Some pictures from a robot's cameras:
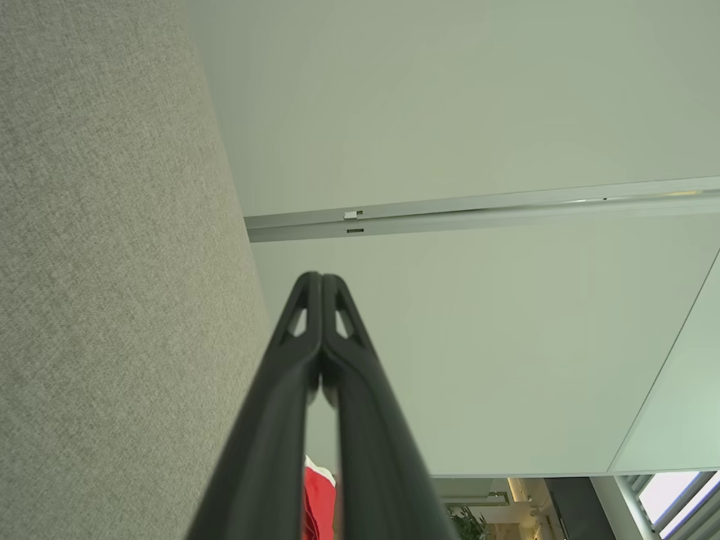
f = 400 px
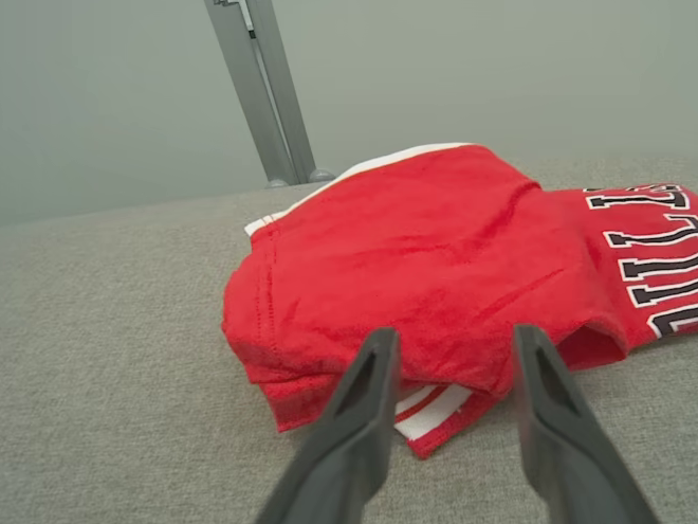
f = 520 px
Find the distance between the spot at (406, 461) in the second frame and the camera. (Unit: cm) 19.9 cm
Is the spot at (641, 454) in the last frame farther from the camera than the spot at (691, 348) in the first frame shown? No
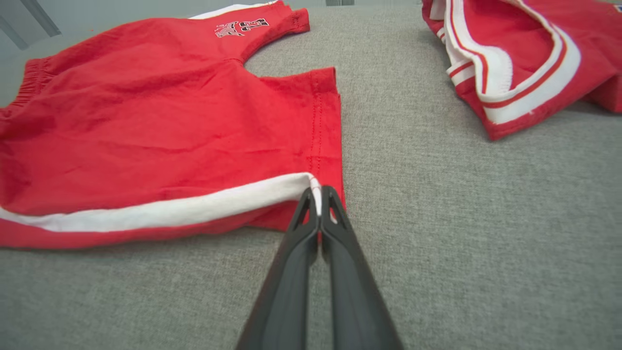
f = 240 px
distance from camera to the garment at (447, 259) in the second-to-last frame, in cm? 19.6 cm
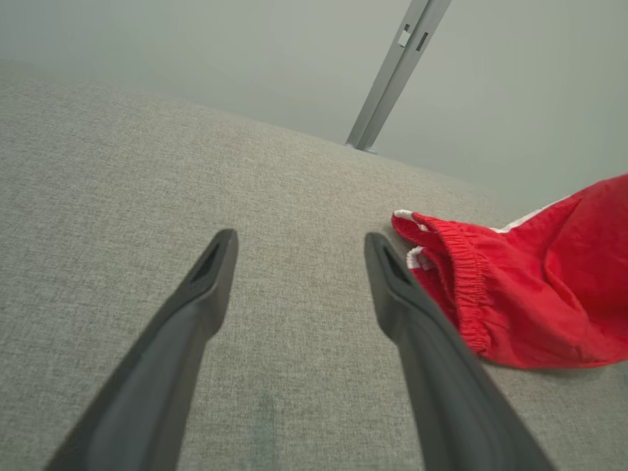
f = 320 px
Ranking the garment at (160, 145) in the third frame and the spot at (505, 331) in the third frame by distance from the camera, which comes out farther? The garment at (160, 145) in the third frame
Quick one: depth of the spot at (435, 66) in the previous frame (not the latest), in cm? 17.7 cm
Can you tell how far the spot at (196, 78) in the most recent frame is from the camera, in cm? 54.1 cm
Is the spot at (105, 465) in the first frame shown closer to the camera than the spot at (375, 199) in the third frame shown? No
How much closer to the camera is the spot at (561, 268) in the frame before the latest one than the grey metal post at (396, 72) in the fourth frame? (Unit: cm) 53.6 cm
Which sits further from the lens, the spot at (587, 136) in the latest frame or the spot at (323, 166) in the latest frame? The spot at (587, 136) in the latest frame
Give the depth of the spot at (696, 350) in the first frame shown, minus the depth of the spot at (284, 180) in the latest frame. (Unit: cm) 71.7 cm
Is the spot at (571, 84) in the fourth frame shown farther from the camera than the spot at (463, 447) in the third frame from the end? Yes
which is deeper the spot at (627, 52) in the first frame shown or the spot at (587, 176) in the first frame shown The spot at (587, 176) in the first frame shown
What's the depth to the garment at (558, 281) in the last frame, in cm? 24.9 cm
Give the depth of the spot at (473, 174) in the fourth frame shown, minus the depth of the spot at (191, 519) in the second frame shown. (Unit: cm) 60.4 cm
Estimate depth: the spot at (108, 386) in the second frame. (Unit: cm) 26.5 cm
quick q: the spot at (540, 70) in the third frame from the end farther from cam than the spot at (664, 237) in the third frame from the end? Yes
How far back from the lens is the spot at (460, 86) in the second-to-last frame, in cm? 15.0 cm
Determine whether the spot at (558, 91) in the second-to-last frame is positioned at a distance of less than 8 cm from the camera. No
